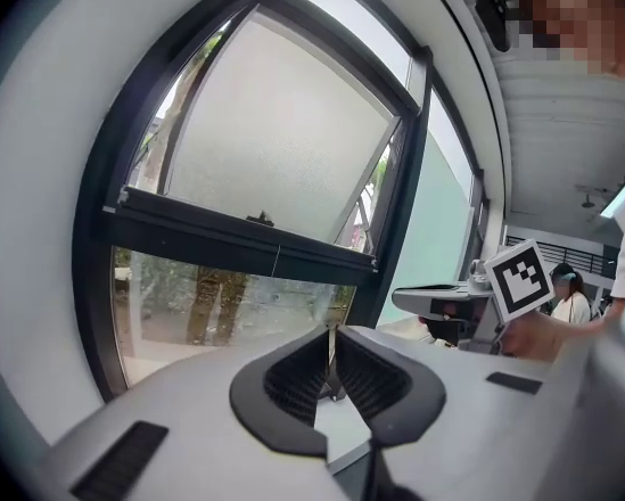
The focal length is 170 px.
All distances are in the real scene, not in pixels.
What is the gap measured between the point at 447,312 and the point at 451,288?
0.174ft

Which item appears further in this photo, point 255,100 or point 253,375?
point 255,100

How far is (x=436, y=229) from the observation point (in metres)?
1.102

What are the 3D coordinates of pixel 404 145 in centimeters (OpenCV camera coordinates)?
(40.7, -47.6, 63.0)

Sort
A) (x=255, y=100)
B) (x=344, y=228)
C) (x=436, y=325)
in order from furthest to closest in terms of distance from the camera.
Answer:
(x=344, y=228)
(x=255, y=100)
(x=436, y=325)

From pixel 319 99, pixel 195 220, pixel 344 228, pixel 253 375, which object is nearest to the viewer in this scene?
pixel 253 375

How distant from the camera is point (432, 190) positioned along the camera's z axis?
97.0 cm

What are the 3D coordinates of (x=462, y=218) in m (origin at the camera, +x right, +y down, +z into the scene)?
(1.630, -0.348, 1.455)

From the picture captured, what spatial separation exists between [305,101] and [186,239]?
2.095 feet

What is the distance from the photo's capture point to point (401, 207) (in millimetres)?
632

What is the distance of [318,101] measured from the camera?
556 mm

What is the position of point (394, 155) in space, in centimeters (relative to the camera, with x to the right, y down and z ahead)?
(37.5, -44.5, 68.0)

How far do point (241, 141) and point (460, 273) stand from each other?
236.9 cm

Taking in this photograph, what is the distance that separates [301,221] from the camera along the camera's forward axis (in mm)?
809

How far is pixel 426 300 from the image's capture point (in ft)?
0.589

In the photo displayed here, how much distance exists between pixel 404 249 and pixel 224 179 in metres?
0.960

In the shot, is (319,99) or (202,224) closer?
(202,224)

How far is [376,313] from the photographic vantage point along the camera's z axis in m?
0.676

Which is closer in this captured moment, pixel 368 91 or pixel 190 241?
pixel 190 241

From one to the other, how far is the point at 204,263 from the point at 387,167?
2.649ft

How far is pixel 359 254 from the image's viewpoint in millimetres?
603

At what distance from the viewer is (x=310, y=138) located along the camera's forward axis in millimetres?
629

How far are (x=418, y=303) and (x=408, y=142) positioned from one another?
2.503ft
